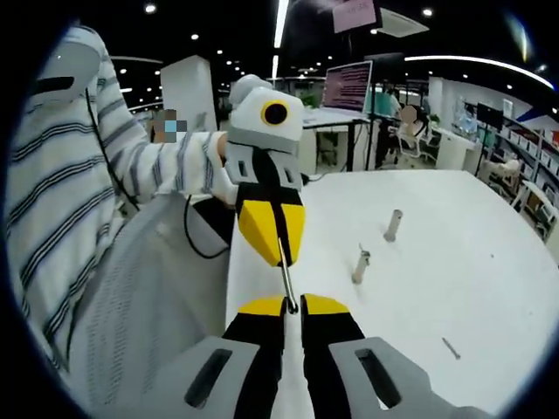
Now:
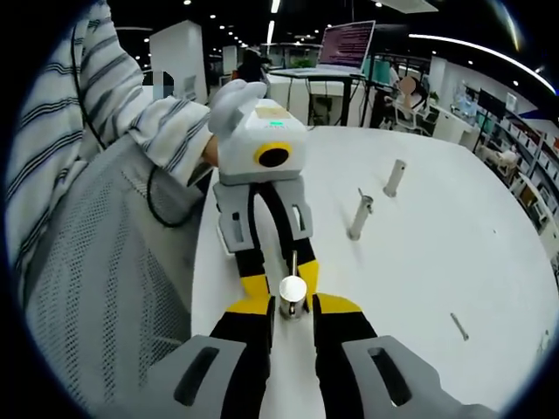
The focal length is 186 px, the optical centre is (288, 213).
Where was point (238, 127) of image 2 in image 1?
hidden
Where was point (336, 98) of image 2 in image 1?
[342, 133]
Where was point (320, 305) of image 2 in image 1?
on the gripper
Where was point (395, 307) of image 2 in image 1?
[390, 336]
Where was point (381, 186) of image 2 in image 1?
[381, 232]
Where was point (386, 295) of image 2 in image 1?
[382, 327]
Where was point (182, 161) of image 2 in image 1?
moved
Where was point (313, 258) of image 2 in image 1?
hidden
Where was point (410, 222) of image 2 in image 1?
[407, 263]
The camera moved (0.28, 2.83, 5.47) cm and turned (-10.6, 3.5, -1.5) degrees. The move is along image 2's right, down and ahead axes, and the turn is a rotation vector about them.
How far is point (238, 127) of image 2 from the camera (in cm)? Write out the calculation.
Same point in image 1: hidden, so can't triangulate
Depth: about 11.2 cm
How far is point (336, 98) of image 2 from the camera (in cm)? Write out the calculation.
Same point in image 1: (342, 133)
Lens distortion: too large to triangulate
Depth: about 194.8 cm
